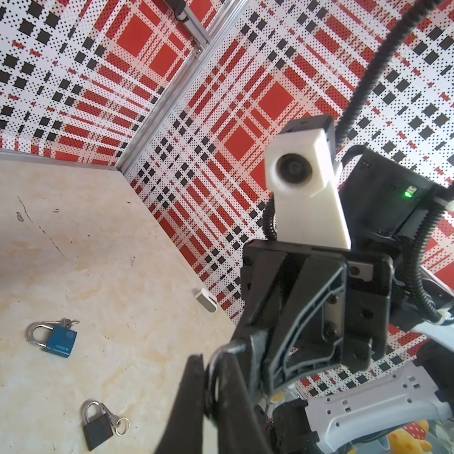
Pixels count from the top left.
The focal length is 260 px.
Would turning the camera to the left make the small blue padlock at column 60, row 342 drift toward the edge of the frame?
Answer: No.
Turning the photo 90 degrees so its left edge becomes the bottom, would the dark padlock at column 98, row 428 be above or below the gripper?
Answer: Below.
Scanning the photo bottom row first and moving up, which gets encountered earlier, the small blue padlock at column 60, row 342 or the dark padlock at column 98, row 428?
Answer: The dark padlock.
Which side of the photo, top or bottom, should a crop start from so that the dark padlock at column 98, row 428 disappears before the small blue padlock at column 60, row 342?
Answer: Bottom.
